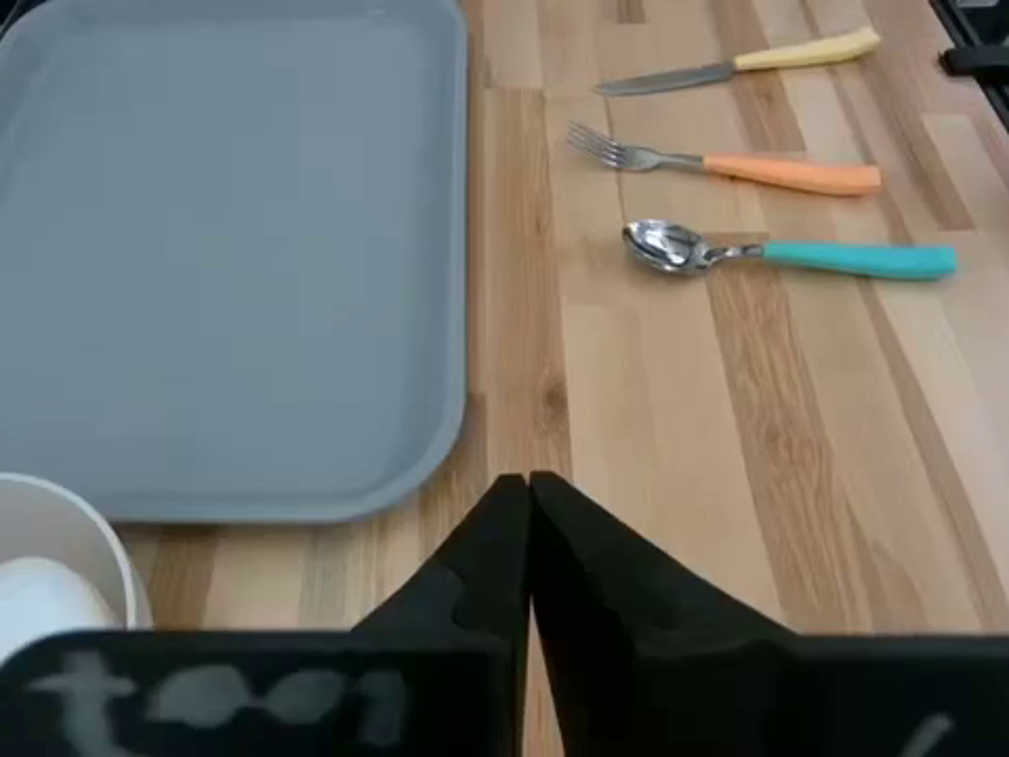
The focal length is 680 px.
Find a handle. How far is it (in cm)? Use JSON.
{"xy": [879, 261], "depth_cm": 40.3}
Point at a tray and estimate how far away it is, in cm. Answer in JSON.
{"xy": [152, 322], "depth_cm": 40.1}
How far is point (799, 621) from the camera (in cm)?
31.1
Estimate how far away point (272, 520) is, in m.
0.319
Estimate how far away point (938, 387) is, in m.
0.371
